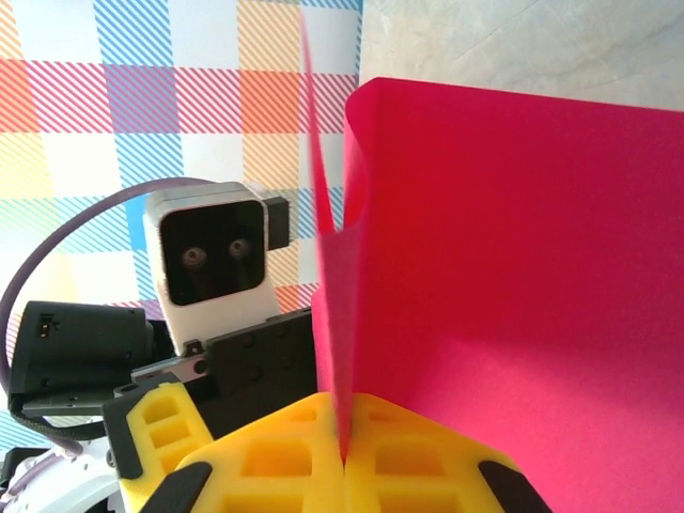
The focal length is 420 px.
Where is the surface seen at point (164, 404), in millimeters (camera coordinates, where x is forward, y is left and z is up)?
(138, 57, -48)

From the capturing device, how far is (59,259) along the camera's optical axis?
1.951 ft

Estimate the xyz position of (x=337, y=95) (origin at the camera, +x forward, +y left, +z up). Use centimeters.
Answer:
(62.1, 0.0, 24.1)

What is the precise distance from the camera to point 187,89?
1.828 ft

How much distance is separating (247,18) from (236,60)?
0.174 feet

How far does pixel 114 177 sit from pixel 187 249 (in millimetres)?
495

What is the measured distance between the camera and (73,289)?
61.7 centimetres

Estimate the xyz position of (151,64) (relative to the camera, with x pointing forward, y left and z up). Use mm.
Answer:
(534, 238, 248)

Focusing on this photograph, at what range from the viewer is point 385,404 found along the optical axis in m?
0.082

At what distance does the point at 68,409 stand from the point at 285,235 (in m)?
0.141

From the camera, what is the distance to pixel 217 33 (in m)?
0.542

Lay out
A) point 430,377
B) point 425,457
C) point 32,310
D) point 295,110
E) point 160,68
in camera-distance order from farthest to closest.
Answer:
point 295,110, point 160,68, point 32,310, point 430,377, point 425,457

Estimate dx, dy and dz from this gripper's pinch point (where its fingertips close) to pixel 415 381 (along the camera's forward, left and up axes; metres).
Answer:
(0.074, -0.030, -0.014)

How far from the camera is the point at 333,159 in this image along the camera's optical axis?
0.661 meters

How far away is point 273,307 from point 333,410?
112 mm

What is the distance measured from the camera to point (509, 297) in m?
0.180

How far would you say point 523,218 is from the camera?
7.24 inches

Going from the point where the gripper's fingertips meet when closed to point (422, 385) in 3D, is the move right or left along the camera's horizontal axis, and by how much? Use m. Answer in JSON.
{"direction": "right", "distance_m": 0.033}

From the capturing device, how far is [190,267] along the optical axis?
16.2 centimetres

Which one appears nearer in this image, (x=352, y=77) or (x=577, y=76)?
(x=577, y=76)

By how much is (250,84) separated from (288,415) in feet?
1.890

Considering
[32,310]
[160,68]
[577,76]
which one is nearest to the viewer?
[32,310]

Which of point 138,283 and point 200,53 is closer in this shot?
point 200,53

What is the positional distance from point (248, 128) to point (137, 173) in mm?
166

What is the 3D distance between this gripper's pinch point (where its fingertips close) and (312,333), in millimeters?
100

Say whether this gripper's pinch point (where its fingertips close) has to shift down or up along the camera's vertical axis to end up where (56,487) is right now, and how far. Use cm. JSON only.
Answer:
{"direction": "down", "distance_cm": 14.4}

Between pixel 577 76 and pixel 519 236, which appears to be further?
pixel 577 76
